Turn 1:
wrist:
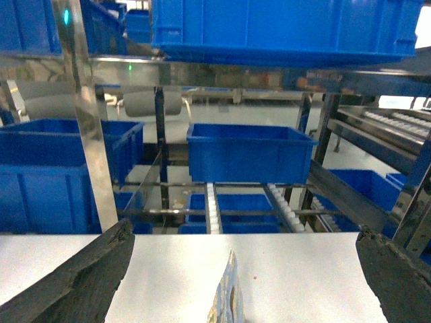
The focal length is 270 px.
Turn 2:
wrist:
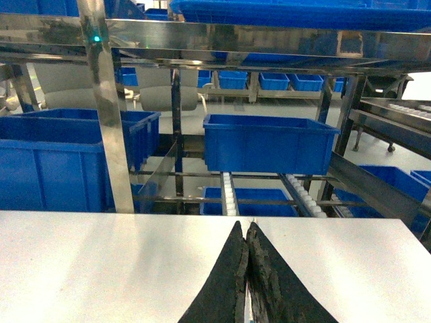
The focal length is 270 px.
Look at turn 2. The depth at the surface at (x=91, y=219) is fifty-three centimetres.
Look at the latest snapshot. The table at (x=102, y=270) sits forty-three centimetres from the camera.
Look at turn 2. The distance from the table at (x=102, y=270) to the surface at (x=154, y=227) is twelve centimetres.
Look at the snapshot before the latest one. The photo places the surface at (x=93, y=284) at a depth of seven centimetres.
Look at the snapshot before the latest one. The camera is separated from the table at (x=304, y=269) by fifty-one centimetres.
